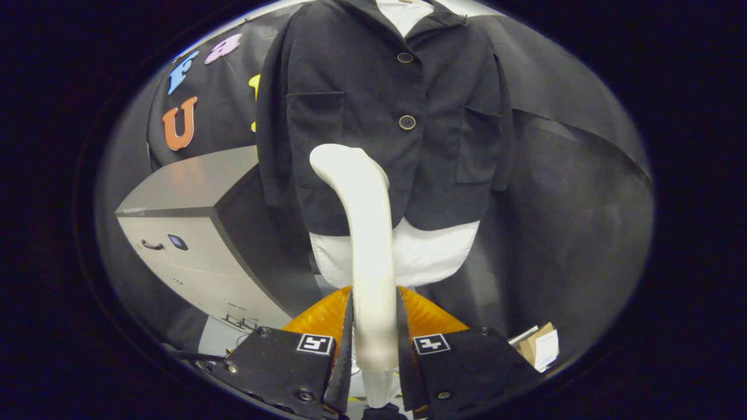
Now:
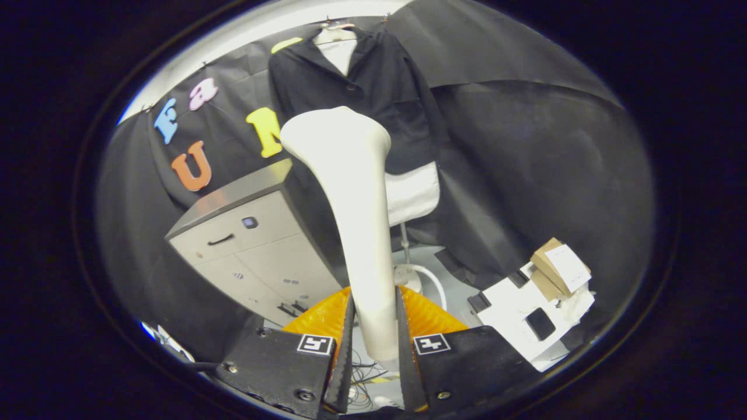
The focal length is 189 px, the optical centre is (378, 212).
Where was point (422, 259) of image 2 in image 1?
hidden
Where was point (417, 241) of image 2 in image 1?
hidden
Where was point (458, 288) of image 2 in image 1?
hidden
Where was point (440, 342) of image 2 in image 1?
on the gripper
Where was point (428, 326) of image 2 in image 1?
on the gripper
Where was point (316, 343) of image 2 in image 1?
on the gripper
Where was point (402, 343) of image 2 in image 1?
on the gripper
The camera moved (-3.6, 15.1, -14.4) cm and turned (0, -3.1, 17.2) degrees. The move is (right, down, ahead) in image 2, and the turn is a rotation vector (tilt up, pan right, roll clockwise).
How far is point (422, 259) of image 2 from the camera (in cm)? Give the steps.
In image 1: hidden, so can't triangulate
Depth by eye ≈ 113.0 cm
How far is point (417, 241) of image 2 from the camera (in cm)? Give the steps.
In image 1: hidden, so can't triangulate
Depth by eye ≈ 122.1 cm
